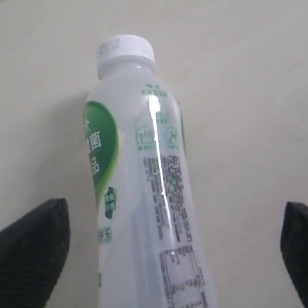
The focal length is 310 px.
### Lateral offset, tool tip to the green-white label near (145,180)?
1.8 centimeters left

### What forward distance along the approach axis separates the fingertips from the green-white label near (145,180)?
4.9 centimeters

